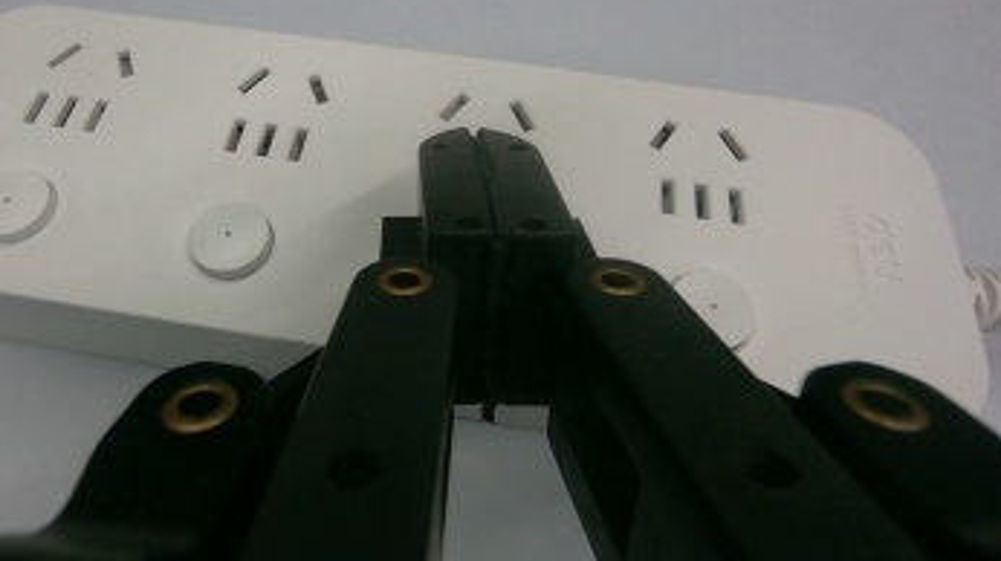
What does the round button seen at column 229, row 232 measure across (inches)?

0.6 inches

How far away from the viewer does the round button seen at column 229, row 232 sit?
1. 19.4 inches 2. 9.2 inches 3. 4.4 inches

3.

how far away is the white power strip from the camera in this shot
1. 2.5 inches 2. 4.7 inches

2.

